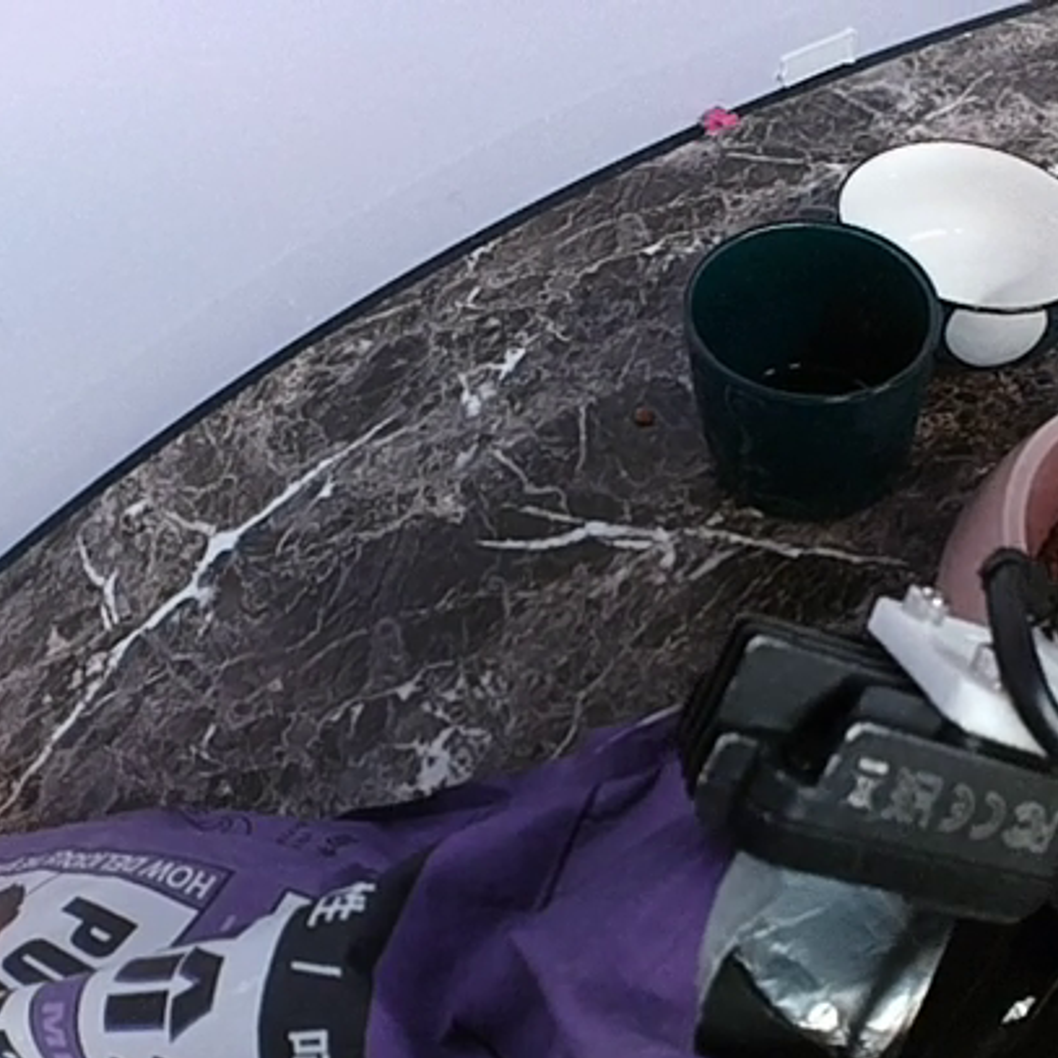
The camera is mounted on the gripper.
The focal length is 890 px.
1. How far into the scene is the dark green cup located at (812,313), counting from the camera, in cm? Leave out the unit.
33.2
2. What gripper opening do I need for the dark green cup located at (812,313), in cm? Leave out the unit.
7.8
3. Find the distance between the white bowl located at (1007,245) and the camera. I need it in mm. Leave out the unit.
355
